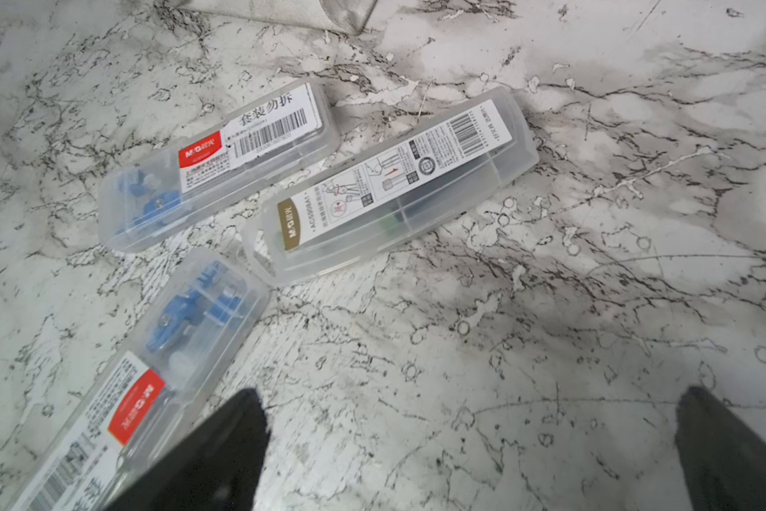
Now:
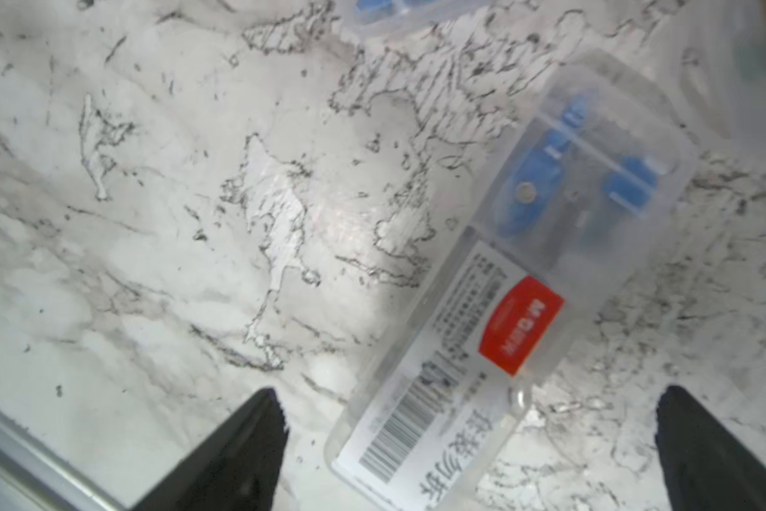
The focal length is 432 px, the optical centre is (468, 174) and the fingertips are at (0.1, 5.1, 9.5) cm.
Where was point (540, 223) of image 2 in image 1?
[165, 336]
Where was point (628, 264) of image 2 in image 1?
[211, 357]
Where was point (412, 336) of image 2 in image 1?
[71, 424]
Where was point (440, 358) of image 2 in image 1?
[83, 438]
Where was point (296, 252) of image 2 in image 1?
[45, 392]
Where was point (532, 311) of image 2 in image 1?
[145, 393]
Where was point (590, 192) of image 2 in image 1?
[198, 316]
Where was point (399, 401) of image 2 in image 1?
[47, 479]
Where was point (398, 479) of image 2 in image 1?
out of view
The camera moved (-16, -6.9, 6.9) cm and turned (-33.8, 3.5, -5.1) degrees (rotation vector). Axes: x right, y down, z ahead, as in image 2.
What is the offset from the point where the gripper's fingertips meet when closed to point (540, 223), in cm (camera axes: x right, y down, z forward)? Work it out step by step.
In image 1: (165, 336)
Lens distortion: small
With the camera's turn undone = (165, 336) rotated by (33.8, -3.5, 5.1) degrees = (129, 44)
Parallax in x = 129 − 540 = -411 px
Pixels from centre = 129 − 468 = -339 px
Depth = (focal length × move right − pixels from centre × move ahead) ÷ parallax = (432 × (-16) − (-339) × 6.9) ÷ (-411) = (-6912 − (-2339.1)) ÷ (-411) = -4572.9 ÷ (-411) = 11.1 cm
Right of the camera = (x − centre x) × depth ÷ focal length = (540 − 468) × 11.1 ÷ 432 = 1.8 cm
Down from the camera = (y − centre y) × depth ÷ focal length = (223 − 174) × 11.1 ÷ 432 = 1.3 cm
Offset = (right, down, depth) − fingertips = (1.8, 1.3, 11.1) − (0.1, 5.1, 9.5) = (1.7, -3.8, 1.6) cm
Between the fingers? no
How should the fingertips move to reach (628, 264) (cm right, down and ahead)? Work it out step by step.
In image 1: (211, 357)
Lens distortion: small
With the camera's turn undone = (211, 357) rotated by (33.8, -3.5, 5.1) degrees = (184, 69)
Parallax in x = 184 − 628 = -444 px
Pixels from centre = 184 − 468 = -284 px
Depth = (focal length × move right − pixels from centre × move ahead) ÷ parallax = (432 × (-16) − (-284) × 6.9) ÷ (-444) = (-6912 − (-1959.6)) ÷ (-444) = -4952.4 ÷ (-444) = 11.2 cm
Right of the camera ≈ 4.1 cm
Down from the camera ≈ 2.1 cm
Offset = (right, down, depth) − fingertips = (4.1, 2.1, 11.2) − (0.1, 5.1, 9.5) = (4.0, -3.0, 1.7) cm
Between the fingers? no
